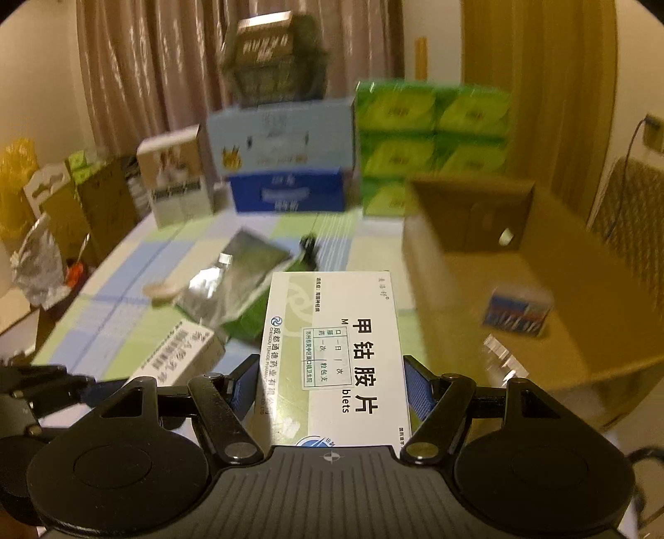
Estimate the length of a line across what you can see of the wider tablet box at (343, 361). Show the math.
Real span ≈ 6.3 cm
Endpoints: (260, 359), (402, 363)
Apparent span = √((402 − 260)² + (363 − 359)²) = 142 px
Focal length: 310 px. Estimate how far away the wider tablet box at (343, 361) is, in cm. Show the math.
Depth = focal length × real span ÷ apparent span = 310 × 6.3 ÷ 142 = 13.8 cm
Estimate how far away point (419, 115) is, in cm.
43.9
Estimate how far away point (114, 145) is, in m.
1.46
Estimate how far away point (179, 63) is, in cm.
114.0
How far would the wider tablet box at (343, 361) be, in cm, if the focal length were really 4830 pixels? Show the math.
Depth = focal length × real span ÷ apparent span = 4830 × 6.3 ÷ 142 = 214.3 cm
